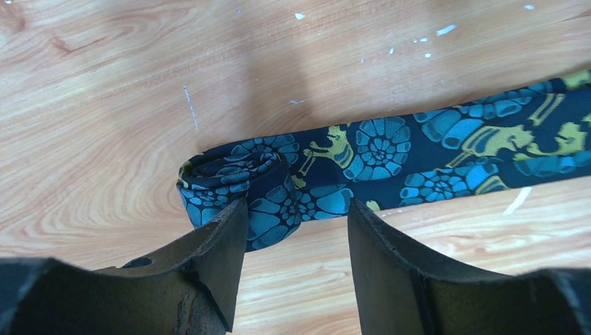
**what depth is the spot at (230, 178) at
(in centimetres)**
13.9

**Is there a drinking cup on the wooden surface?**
No, there isn't one

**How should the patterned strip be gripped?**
Gently, by its folded end

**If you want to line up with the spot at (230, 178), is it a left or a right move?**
left

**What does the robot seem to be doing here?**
Rolling or unrolling a fabric strip

